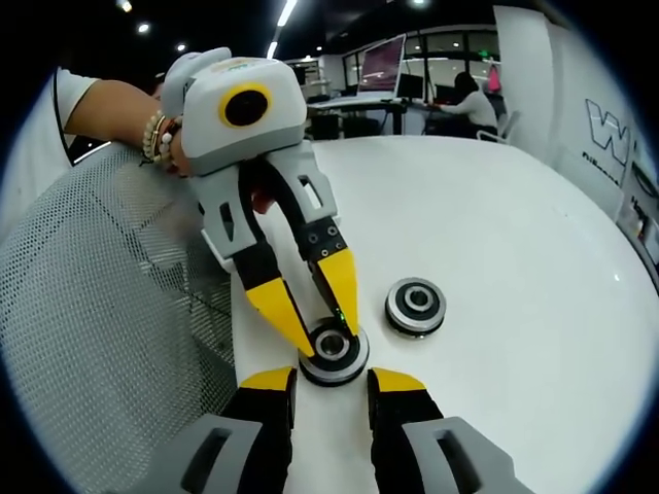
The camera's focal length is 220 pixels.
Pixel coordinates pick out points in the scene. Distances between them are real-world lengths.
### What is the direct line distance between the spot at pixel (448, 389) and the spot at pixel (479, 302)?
approximately 7.9 centimetres

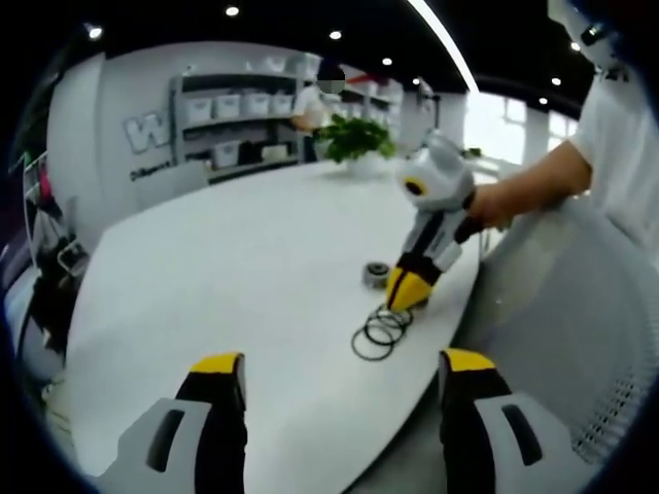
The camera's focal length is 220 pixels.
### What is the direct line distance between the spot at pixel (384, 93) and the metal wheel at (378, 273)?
approximately 443.0 centimetres

